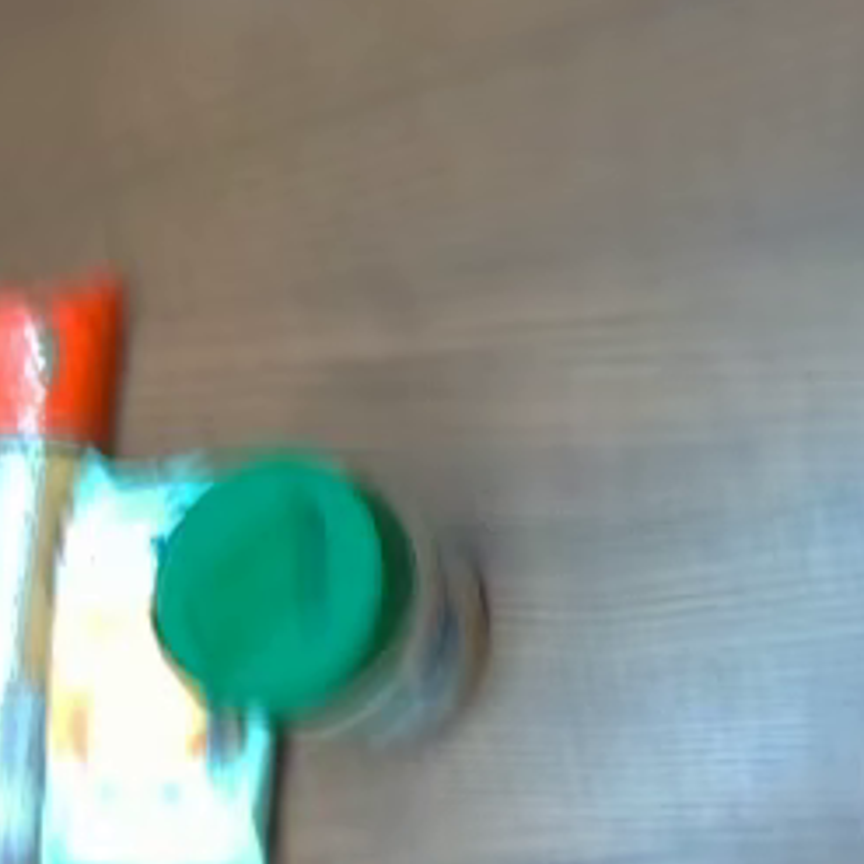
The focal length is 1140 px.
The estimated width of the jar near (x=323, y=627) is 5.9 cm.
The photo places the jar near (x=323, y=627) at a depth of 26.9 cm.
